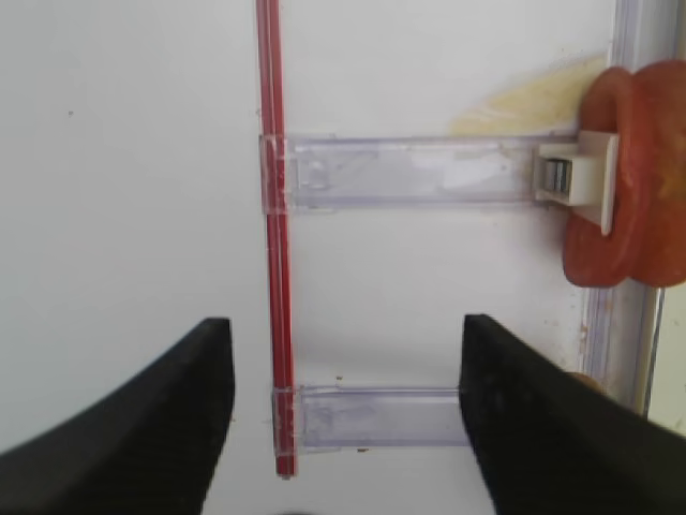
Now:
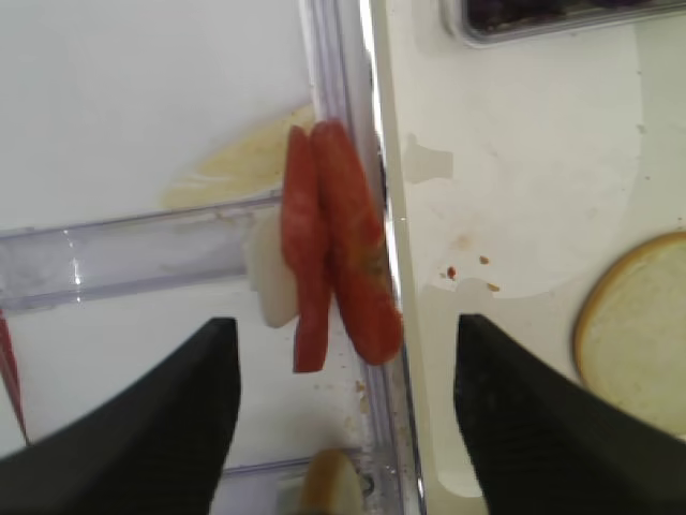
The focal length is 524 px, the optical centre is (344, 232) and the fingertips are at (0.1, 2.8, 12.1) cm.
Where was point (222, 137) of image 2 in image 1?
[519, 76]
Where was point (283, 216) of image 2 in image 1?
[621, 141]
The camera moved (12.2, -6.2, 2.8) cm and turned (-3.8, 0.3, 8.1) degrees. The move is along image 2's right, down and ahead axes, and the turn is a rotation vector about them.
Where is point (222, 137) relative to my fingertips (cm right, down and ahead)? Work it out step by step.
Match in image 1: (519, 76)
Lens distortion: small
Corrected for the turn = (519, 76) rotated by (3.8, -0.3, -8.1) degrees = (493, 14)
Shift in x = 493 - 222 = 271 px
Pixels from centre = 493 - 344 = 149 px
Depth = (focal length * move right - pixels from centre * move ahead) / shift = (524 * 12.2 - 149 * 2.8) / 271 = (6392.8 - 417.2) / 271 = 5975.6 / 271 = 22.1 cm
Right of the camera = (x - centre x) * depth / focal length = (222 - 344) * 22.1 / 524 = -5.1 cm
Down from the camera = (y - centre y) * depth / focal length = (137 - 232) * 22.1 / 524 = -4.0 cm
From the fingertips = (right, down, depth) - fingertips = (-5.1, -4.0, 22.1) - (0.1, 2.8, 12.1) = (-5.2, -6.8, 10.0) cm
Between the fingers? no
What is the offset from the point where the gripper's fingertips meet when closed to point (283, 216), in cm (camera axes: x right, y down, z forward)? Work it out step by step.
Match in image 1: (621, 141)
Lens distortion: small
Corrected for the turn = (621, 141) rotated by (3.8, -0.3, -8.1) degrees = (604, 66)
Shift in x = 604 - 283 = 321 px
Pixels from centre = 604 - 344 = 260 px
Depth = (focal length * move right - pixels from centre * move ahead) / shift = (524 * 12.2 - 260 * 2.8) / 321 = (6392.8 - 728) / 321 = 5664.8 / 321 = 17.6 cm
Right of the camera = (x - centre x) * depth / focal length = (283 - 344) * 17.6 / 524 = -2.0 cm
Down from the camera = (y - centre y) * depth / focal length = (216 - 232) * 17.6 / 524 = -0.5 cm
From the fingertips = (right, down, depth) - fingertips = (-2.0, -0.5, 17.6) - (0.1, 2.8, 12.1) = (-2.1, -3.3, 5.5) cm
Between the fingers? no
